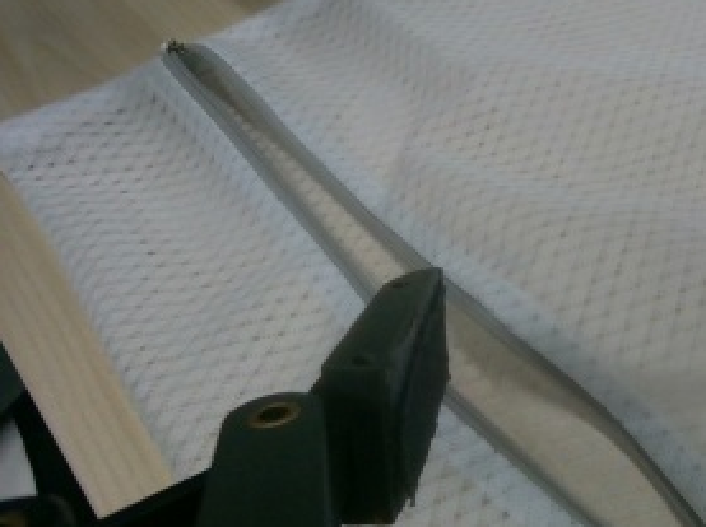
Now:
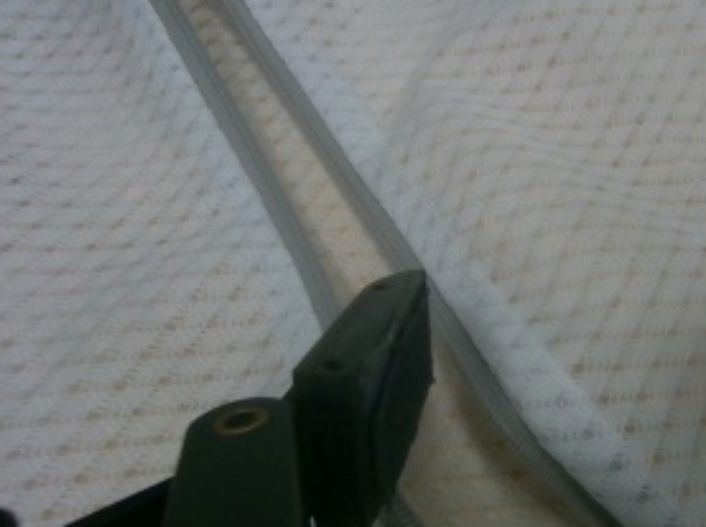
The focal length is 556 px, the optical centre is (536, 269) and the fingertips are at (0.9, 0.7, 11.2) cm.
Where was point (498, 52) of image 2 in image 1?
[452, 127]
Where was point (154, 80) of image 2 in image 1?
[222, 169]
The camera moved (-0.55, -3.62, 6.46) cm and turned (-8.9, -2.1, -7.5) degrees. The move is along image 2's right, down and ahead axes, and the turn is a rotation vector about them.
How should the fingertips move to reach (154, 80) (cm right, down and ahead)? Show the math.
In image 1: (222, 169)
Lens distortion: small
Corrected for the turn = (222, 169) rotated by (8.9, 2.1, 7.5) degrees = (256, 39)
Parallax in x = 256 - 154 = 102 px
Pixels from centre = 256 - 536 = -280 px
Depth = (focal length × move right - pixels from centre × move ahead) / parallax = (556 × (-0.55) - (-280) × 6.46) / 102 = (-305.8 - (-1808.8)) / 102 = 1503 / 102 = 14.7 cm
Right of the camera = (x - centre x) × depth / focal length = (154 - 536) × 14.7 / 556 = -10.1 cm
Down from the camera = (y - centre y) × depth / focal length = (80 - 269) × 14.7 / 556 = -5.0 cm
From the fingertips = (right, down, depth) - fingertips = (-10.1, -5.0, 14.7) - (0.9, 0.7, 11.2) = (-11.0, -5.7, 3.5) cm
Would the fingertips close on that exact spot? no
